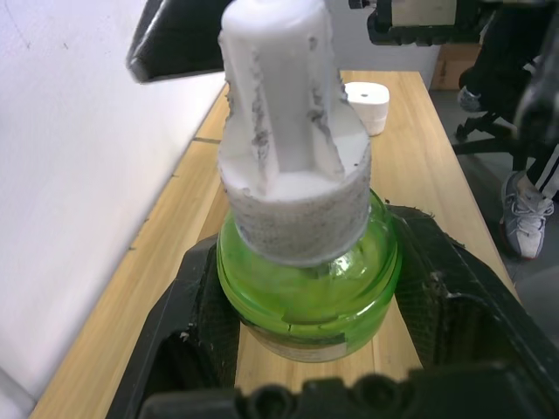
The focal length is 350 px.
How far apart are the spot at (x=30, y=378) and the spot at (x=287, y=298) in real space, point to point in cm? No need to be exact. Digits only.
27
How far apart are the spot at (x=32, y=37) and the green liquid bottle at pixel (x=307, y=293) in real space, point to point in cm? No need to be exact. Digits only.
27
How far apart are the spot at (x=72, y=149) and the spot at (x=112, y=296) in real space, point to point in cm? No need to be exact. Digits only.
13
